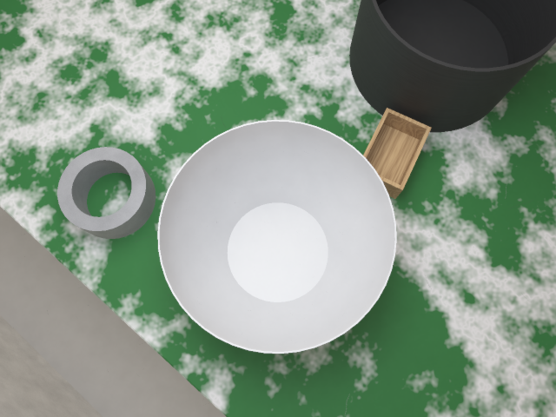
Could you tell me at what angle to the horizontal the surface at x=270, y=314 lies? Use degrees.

54°

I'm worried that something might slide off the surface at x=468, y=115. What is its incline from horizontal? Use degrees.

90°

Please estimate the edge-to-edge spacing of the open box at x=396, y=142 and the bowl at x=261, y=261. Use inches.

1.7 inches

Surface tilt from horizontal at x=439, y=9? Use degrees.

0°

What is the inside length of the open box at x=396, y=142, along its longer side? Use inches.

3.5 inches

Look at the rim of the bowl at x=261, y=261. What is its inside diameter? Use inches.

9.7 inches

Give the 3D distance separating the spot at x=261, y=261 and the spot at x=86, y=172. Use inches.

10.1 inches

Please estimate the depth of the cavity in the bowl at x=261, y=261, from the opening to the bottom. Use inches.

5.2 inches

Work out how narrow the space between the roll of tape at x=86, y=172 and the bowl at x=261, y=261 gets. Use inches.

2.8 inches

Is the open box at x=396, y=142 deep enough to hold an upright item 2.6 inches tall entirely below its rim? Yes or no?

no

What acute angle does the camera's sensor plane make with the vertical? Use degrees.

75°

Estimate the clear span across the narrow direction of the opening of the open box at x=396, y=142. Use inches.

2.2 inches

